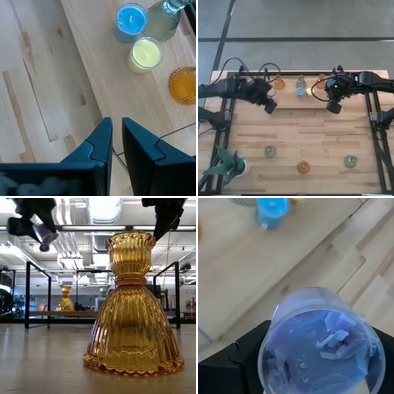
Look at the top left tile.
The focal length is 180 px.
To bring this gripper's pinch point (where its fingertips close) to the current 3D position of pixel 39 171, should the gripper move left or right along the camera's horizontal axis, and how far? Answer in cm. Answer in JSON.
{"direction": "left", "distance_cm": 2.5}

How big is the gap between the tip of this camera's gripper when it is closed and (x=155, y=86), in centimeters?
22.1

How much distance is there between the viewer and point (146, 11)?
32.2cm

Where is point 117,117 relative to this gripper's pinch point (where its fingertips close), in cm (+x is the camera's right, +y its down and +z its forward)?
(1.8, 1.5, 18.7)

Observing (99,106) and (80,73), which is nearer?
(99,106)

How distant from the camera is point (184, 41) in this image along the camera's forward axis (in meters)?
0.326

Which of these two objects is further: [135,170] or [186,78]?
[186,78]

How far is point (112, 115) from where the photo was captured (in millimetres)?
296

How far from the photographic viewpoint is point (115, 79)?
0.305 metres

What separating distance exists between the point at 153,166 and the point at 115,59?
26.7 centimetres

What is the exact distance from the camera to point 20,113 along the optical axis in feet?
1.082

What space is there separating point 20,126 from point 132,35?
0.832 feet

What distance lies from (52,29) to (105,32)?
11.2 centimetres

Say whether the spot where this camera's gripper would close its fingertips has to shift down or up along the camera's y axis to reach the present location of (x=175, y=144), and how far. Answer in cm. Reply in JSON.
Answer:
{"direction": "down", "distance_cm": 7.4}

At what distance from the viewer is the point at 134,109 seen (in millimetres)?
300

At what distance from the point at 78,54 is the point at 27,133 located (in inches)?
6.95

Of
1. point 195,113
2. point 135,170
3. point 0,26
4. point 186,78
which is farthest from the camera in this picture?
point 0,26

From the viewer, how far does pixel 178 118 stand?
0.304 m

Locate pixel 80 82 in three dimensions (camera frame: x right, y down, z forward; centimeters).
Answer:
(-3.3, -2.9, 34.5)

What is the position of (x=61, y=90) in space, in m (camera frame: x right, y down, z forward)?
(-0.070, -0.014, 0.341)

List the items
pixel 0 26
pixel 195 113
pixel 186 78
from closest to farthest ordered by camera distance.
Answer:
1. pixel 186 78
2. pixel 195 113
3. pixel 0 26

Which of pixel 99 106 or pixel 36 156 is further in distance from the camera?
pixel 36 156

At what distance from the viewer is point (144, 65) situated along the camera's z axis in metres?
0.273

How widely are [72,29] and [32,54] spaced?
0.097m

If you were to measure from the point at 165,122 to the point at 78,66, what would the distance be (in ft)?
0.629

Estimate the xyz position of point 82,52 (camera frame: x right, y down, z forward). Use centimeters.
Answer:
(-2.6, -7.8, 30.6)

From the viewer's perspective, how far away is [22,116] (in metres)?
0.329
